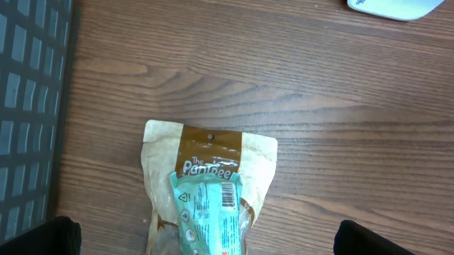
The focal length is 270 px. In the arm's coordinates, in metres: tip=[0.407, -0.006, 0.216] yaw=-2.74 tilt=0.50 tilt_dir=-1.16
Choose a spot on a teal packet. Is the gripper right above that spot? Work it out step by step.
Teal packet: at (206, 193)
Going straight down, the gripper lands at: (204, 178)
Gap right in the picture ≈ 0.002 m
Gap up in the picture ≈ -0.015 m
Picture right, in the arm's axes = (cos(yaw), sin(yaw)) = (cos(-2.74), sin(-2.74)) = (-0.920, -0.391)
Picture up, in the arm's axes = (-sin(yaw), cos(yaw)) = (0.391, -0.920)
Move = gap right × picture right + gap up × picture up = 0.002 × (-0.920, -0.391) + (-0.015) × (0.391, -0.920) = (-0.008, 0.013) m
New position = tip + move = (0.407, -0.006) + (-0.008, 0.013) = (0.399, 0.007) m
Length of the move = √((-0.008)² + 0.013²) = 0.015 m
Lined up (within 0.02 m)? 0.015 < 0.02, so yes
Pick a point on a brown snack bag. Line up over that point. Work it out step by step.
Brown snack bag: at (188, 150)
Going straight down, the gripper lands at: (204, 178)
Gap right in the picture ≈ -0.019 m
Gap up in the picture ≈ 0.028 m
Picture right, in the arm's axes = (cos(yaw), sin(yaw)) = (cos(-2.74), sin(-2.74)) = (-0.920, -0.391)
Picture up, in the arm's axes = (-sin(yaw), cos(yaw)) = (0.391, -0.920)
Move = gap right × picture right + gap up × picture up = -0.019 × (-0.920, -0.391) + 0.028 × (0.391, -0.920) = (0.028, -0.018) m
New position = tip + move = (0.407, -0.006) + (0.028, -0.018) = (0.435, -0.024) m
Length of the move = √(0.028² + (-0.018)²) = 0.033 m
Lined up to begin with (within 0.02 m)? 0.033 ≥ 0.02, so no
